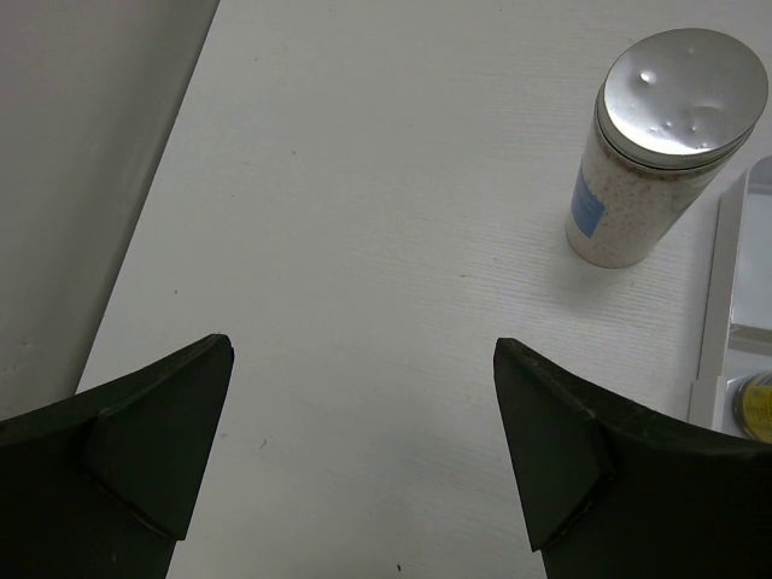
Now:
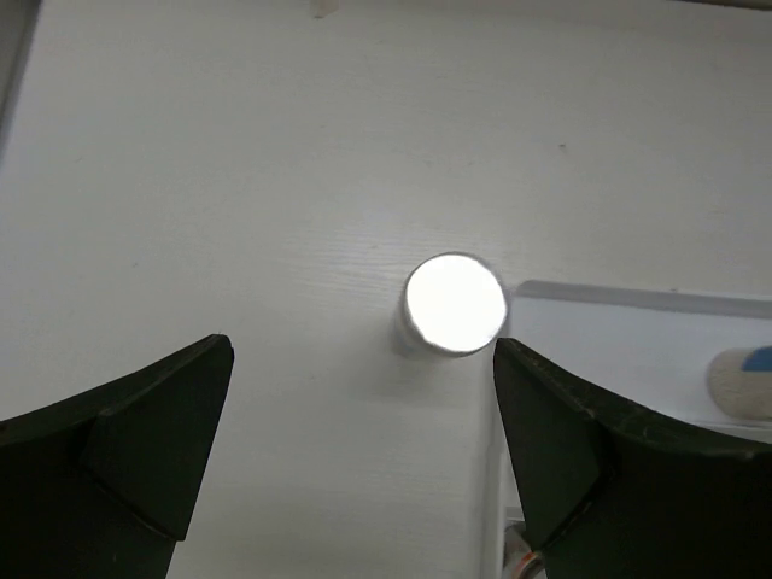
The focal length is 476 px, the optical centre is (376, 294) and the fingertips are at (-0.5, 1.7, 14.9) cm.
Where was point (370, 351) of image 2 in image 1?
[542, 247]
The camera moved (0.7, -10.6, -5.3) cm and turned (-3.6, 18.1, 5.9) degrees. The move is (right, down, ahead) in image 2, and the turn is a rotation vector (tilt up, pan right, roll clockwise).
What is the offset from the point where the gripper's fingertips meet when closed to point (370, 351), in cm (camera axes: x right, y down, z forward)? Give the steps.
Match in image 1: (542, 247)
Lens distortion: small
With the camera's turn undone = (542, 247) rotated by (3.6, -18.1, -5.9) degrees = (379, 211)
Parallax in y = 211 - 351 = -140 px
Pixels from centre = 211 - 294 = -83 px
Depth = (focal length * move down - pixels from centre * move ahead) / parallax = (476 * (-10.6) - (-83) * (-5.3)) / (-140) = (-5045.6 - 439.9) / (-140) = -5485.5 / (-140) = 39.2 cm
Right of the camera = (x - centre x) * depth / focal length = (370 - 376) * 39.2 / 476 = -0.5 cm
Down from the camera = (y - centre y) * depth / focal length = (351 - 294) * 39.2 / 476 = 4.7 cm
Offset = (right, down, depth) - fingertips = (-0.5, 4.7, 39.2) - (-0.5, 1.7, 14.9) = (0.0, 3.0, 24.3) cm
Is that point where the fingertips would close? no
